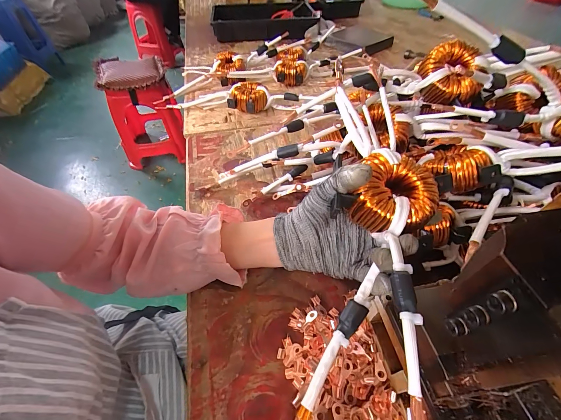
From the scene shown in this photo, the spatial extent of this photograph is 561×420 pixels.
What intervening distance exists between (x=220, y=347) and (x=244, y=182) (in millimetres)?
263

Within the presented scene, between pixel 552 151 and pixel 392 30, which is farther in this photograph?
pixel 392 30

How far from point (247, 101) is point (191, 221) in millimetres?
358

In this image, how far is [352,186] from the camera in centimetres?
22.5

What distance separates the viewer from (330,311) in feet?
1.02

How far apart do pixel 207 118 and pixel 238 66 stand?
201 mm

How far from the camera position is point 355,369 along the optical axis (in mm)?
268

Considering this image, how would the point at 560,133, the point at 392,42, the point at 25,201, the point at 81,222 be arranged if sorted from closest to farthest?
the point at 25,201 → the point at 81,222 → the point at 560,133 → the point at 392,42

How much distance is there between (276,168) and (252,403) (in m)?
0.34

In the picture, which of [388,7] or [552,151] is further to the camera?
[388,7]

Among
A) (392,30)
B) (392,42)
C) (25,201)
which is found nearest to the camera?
(25,201)

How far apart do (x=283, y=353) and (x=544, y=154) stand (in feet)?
1.15

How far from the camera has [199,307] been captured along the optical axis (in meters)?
0.31

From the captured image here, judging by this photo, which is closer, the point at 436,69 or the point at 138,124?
the point at 436,69

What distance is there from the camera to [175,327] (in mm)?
394

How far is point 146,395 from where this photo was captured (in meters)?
0.33

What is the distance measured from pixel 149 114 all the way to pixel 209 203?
1531 millimetres

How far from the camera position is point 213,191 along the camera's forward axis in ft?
1.44

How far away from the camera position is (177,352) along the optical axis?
360mm

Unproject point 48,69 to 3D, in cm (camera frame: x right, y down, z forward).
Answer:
(-183.6, -111.2, 205.9)

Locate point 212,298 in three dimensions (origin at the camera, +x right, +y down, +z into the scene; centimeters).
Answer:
(-8.3, 10.9, 32.1)

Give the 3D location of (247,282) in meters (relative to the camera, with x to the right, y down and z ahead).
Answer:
(-0.042, 0.093, 0.333)

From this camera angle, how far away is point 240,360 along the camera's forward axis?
278 millimetres
